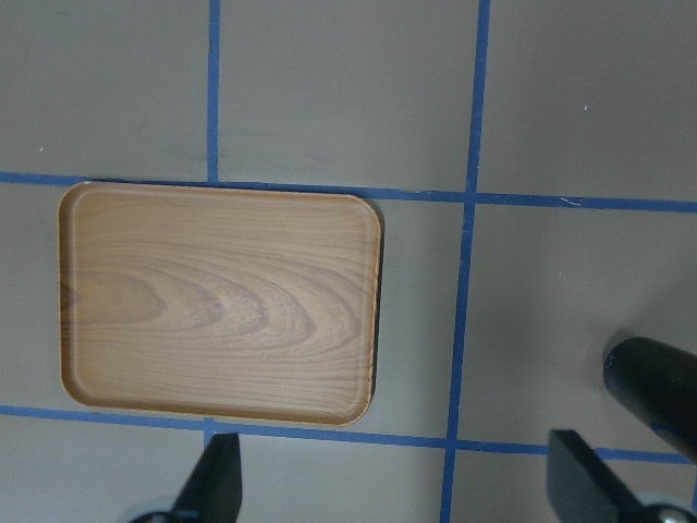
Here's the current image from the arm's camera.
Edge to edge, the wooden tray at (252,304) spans 31.3 centimeters.
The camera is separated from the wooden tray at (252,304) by 49.3 centimeters.
